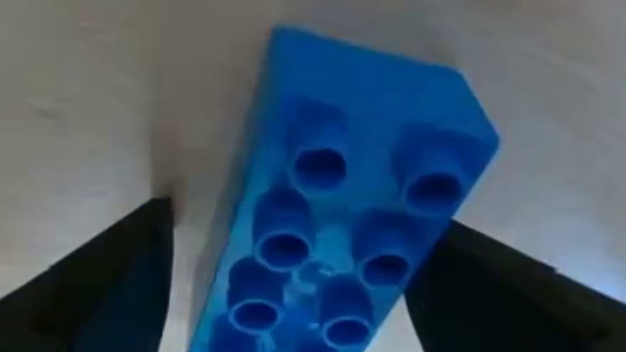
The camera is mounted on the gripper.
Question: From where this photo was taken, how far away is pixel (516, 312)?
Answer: 3.0 in.

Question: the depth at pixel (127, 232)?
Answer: 3.2 in.

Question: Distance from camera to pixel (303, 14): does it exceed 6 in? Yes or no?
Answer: No.

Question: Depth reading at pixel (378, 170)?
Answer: 3.1 in.

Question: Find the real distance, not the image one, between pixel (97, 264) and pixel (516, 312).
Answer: 2.2 in.

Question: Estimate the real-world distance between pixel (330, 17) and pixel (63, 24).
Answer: 1.7 in.

